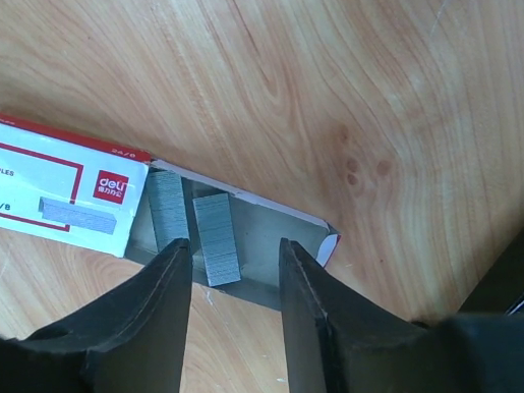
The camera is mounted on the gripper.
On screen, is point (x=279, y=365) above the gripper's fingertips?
No.

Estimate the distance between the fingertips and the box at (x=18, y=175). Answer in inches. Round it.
Around 3 inches to the box at (x=18, y=175).

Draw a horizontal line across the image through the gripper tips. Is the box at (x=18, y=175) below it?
No.

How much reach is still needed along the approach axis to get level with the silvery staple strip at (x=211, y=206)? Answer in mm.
The silvery staple strip at (x=211, y=206) is 15 millimeters ahead.

